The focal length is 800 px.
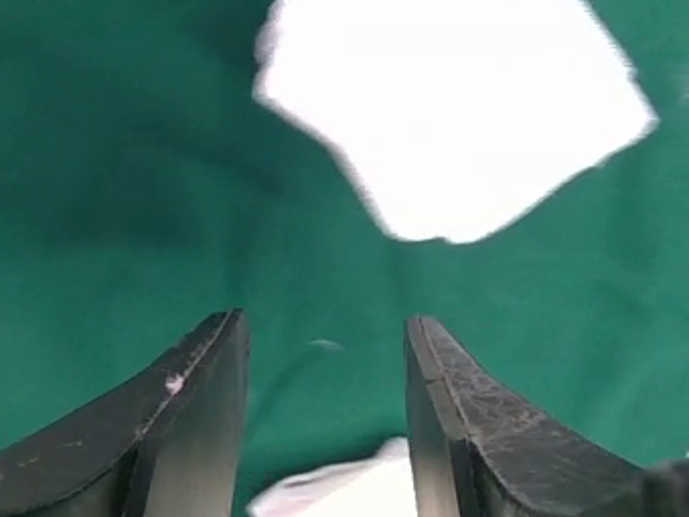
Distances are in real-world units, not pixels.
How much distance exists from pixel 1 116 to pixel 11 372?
5.5 cm

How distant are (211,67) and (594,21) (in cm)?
7.5

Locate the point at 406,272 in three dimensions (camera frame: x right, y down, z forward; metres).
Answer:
(0.014, 0.003, 0.175)

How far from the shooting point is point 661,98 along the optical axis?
6.60 inches

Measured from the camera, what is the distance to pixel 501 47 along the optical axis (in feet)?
0.499

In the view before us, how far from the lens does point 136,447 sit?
86 millimetres

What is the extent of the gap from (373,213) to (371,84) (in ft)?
0.092

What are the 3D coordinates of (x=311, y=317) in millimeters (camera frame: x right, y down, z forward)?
(-7, 13, 174)

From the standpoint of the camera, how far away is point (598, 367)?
0.208m

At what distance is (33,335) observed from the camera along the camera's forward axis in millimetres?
159

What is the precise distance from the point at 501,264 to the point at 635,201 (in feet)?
0.112

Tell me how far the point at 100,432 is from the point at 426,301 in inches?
4.01

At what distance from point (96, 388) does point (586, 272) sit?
0.377 ft

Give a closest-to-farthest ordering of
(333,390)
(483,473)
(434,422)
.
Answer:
1. (483,473)
2. (434,422)
3. (333,390)

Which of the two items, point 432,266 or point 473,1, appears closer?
point 473,1

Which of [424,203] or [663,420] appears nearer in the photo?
[424,203]

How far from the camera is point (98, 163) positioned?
14.4 cm

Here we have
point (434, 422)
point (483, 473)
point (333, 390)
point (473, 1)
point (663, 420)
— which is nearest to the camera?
point (483, 473)

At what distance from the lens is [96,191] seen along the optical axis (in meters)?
0.146

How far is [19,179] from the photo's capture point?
14.2 centimetres

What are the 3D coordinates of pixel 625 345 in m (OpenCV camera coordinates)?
(0.073, 0.023, 0.206)

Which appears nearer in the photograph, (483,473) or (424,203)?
(483,473)

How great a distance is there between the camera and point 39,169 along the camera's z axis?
5.57 inches
